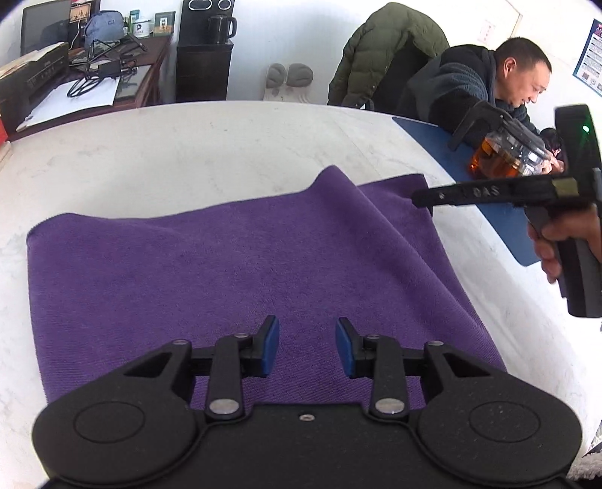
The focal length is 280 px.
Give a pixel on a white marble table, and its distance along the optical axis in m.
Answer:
[188,151], 0.285 m

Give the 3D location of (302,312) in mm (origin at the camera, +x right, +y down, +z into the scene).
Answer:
(-3, 38, 186)

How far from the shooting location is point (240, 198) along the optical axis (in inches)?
9.91

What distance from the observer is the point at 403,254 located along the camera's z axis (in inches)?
8.44

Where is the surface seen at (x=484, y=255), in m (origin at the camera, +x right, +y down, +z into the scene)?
(0.212, 0.000, 0.285)

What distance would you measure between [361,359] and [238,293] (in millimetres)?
114

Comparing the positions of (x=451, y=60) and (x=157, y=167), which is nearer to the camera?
(x=157, y=167)

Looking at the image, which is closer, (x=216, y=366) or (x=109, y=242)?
(x=216, y=366)

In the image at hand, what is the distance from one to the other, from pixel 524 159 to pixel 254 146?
40.0cm

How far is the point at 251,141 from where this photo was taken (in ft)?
1.05

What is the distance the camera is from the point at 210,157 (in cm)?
28.5

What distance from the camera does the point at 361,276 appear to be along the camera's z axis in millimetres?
213

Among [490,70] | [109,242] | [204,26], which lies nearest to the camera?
[109,242]

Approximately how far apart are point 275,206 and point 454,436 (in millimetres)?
229

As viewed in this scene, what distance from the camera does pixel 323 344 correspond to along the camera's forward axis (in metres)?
0.17

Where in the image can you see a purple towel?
(241, 271)

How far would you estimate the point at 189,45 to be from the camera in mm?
1047

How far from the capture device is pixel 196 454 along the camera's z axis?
1.68 inches

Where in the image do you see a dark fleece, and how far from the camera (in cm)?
(463,83), 48.9 cm

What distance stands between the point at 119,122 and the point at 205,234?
0.27 meters
